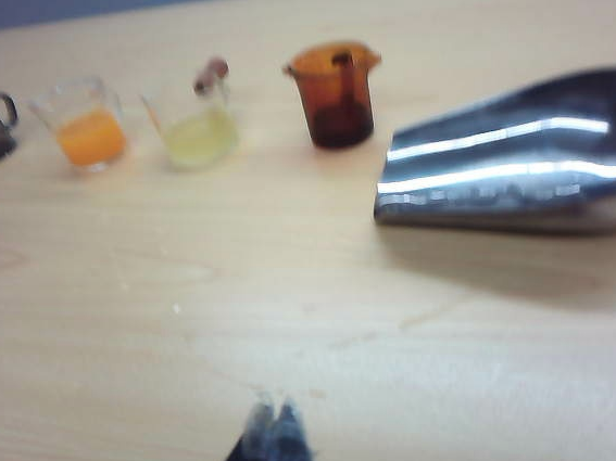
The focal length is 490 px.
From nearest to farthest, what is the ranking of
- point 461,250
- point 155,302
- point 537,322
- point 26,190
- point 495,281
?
point 537,322
point 495,281
point 461,250
point 155,302
point 26,190

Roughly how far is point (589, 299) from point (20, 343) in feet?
0.970

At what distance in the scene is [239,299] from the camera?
0.271 metres

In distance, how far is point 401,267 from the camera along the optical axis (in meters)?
0.263

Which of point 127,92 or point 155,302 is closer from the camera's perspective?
point 155,302

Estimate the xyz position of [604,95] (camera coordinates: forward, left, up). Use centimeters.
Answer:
(27.5, -16.8, 7.6)

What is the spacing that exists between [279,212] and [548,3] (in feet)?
1.247

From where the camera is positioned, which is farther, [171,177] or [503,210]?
[171,177]

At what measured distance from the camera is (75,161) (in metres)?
0.417

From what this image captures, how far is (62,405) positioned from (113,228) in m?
0.137

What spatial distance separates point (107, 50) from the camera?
0.682 m

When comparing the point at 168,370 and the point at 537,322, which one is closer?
the point at 537,322

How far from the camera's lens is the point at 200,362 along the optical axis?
0.245 meters

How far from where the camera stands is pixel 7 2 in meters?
0.894

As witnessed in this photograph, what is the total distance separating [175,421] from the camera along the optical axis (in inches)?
8.79

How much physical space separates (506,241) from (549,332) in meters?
0.060

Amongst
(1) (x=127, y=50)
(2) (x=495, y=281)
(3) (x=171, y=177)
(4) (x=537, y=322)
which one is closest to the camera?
(4) (x=537, y=322)

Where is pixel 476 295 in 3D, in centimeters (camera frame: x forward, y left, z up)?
(23.9, -8.2, -3.2)

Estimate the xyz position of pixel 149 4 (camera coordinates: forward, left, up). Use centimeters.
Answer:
(82.2, 26.1, 37.3)

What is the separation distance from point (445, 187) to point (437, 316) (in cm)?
9.5

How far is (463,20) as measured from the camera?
0.505 m

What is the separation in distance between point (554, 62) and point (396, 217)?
23.0cm

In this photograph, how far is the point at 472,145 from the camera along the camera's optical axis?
0.303 metres
